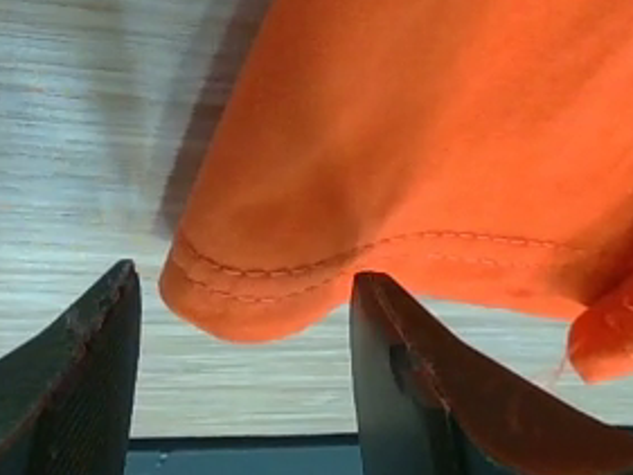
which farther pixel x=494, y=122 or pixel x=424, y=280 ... pixel x=424, y=280
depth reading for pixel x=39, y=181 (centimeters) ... 14.4
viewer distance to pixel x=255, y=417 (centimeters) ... 23.7
